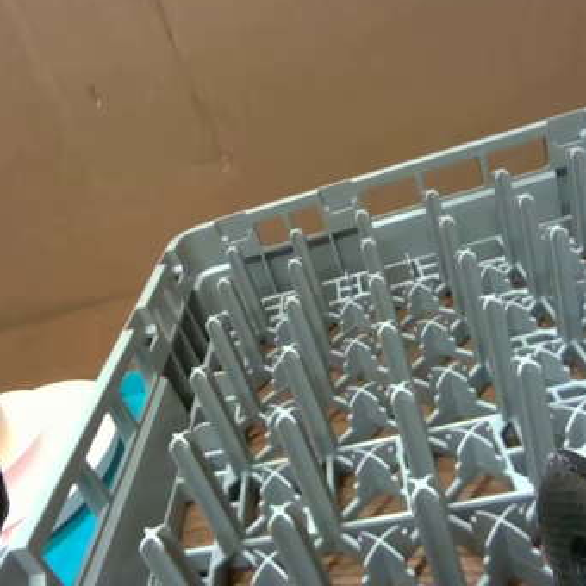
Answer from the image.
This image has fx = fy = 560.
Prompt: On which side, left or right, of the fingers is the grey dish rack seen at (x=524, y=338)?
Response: Right.

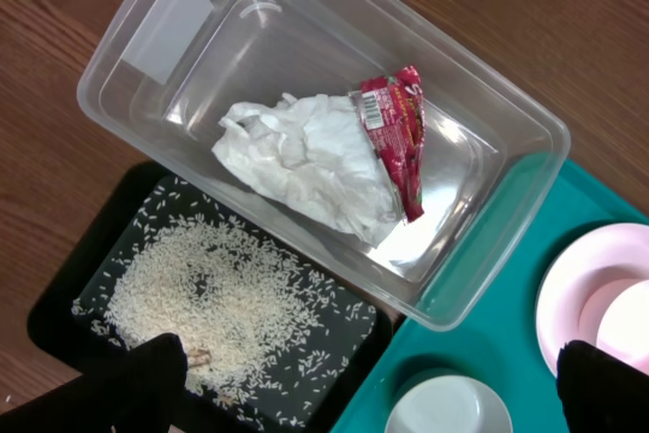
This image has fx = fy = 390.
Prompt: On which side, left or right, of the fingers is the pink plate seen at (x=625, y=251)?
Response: Right.

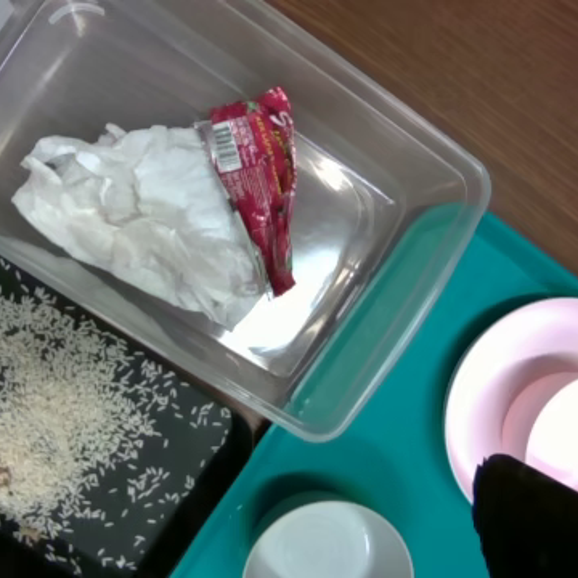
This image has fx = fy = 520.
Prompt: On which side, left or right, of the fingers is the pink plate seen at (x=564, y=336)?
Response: Right.

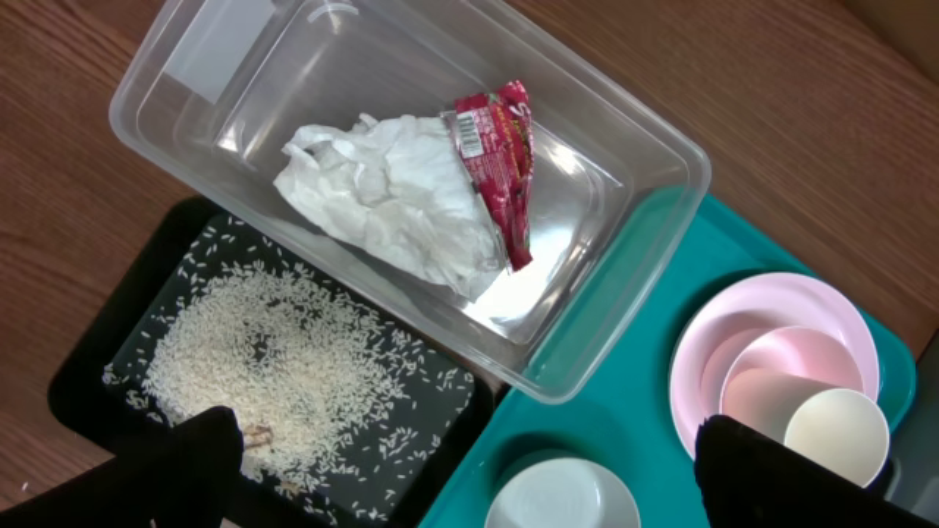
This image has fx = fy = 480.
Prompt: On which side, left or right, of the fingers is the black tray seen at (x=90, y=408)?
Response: Left.

